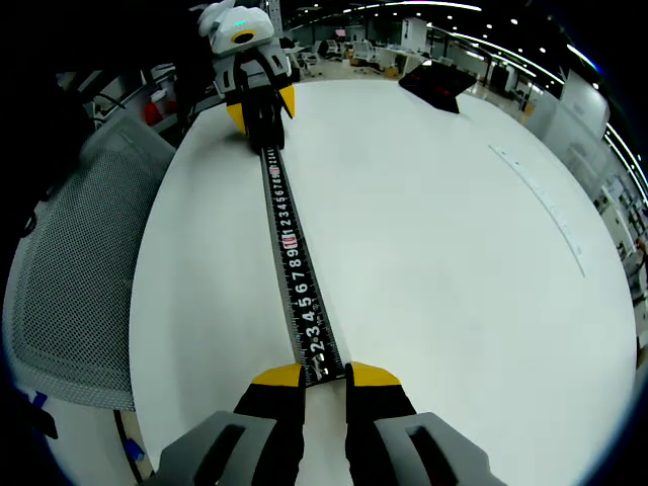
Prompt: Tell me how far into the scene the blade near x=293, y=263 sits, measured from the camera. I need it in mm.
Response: Approx. 156 mm

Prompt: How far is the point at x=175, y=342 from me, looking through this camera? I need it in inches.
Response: Approx. 5.1 in

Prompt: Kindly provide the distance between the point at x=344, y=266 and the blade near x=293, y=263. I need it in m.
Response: Approx. 0.038 m

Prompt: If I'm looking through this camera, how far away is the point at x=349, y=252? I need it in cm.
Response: Approx. 16.7 cm

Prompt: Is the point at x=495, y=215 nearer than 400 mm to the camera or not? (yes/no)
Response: Yes

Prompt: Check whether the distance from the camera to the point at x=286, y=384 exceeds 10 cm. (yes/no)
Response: No

